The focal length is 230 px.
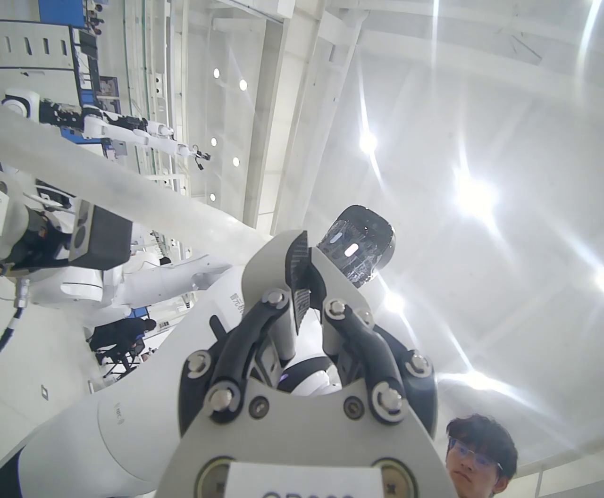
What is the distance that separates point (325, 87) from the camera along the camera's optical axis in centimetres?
580.1

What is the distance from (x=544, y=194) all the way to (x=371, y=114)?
3.50 meters

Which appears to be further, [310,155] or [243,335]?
[310,155]

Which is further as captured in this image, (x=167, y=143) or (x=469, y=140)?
(x=469, y=140)

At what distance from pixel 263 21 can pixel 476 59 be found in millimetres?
5215

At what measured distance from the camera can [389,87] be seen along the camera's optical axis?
435.9 cm

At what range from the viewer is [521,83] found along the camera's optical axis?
2677 mm

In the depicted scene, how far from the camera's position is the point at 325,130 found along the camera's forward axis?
19.412 ft

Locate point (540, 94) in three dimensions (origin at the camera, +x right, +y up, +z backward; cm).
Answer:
(295.2, 197.4, -251.3)

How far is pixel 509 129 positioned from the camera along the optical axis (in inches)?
113.65

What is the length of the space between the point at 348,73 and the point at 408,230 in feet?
13.27

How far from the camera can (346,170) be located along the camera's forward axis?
217.20 inches

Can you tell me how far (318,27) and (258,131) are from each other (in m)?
3.03

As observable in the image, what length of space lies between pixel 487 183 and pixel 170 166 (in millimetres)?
7980

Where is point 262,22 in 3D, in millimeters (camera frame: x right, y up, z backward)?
(-1180, 5767, -5382)

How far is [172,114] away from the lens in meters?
6.21

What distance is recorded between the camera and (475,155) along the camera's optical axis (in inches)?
129.50

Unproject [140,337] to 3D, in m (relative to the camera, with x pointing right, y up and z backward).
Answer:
(-3.225, -1.701, -4.179)

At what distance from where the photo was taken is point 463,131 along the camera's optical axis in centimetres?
339.0

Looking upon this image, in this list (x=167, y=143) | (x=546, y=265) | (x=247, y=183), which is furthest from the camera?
(x=247, y=183)

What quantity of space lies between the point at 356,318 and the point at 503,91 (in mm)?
4468

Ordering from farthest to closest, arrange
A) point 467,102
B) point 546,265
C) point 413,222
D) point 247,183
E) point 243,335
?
point 247,183 → point 413,222 → point 467,102 → point 546,265 → point 243,335

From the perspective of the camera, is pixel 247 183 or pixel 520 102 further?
pixel 247 183
